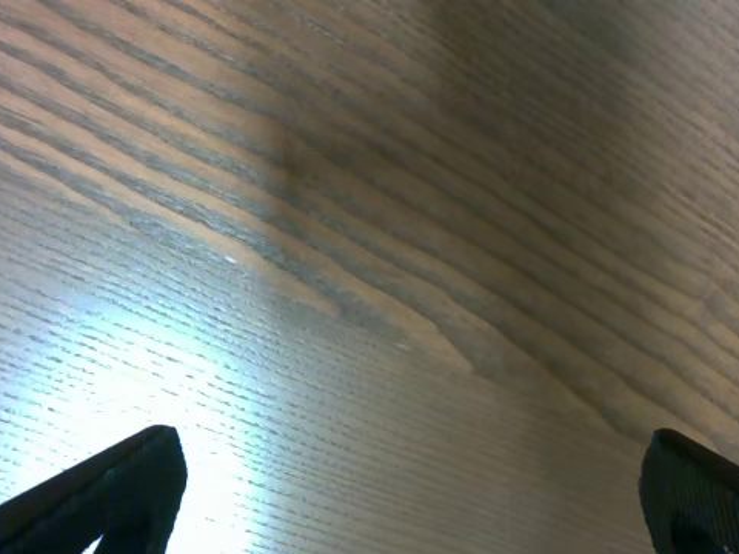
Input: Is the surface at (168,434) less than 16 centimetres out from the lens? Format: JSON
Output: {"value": true}
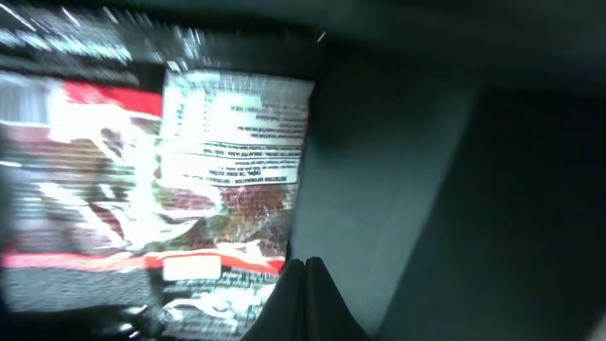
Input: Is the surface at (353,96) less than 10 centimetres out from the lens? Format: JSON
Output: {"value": false}
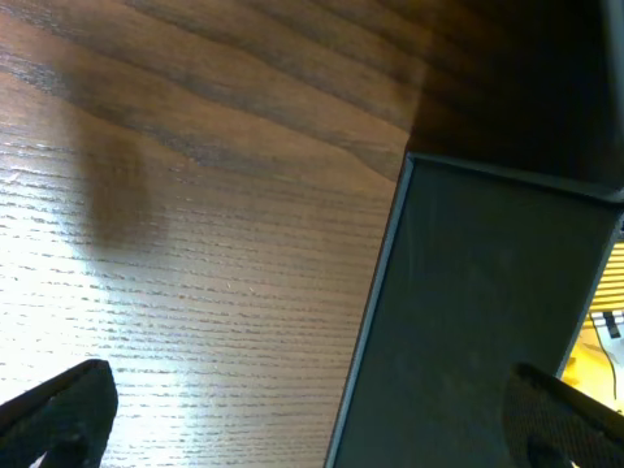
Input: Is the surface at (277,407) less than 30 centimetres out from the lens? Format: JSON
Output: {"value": true}
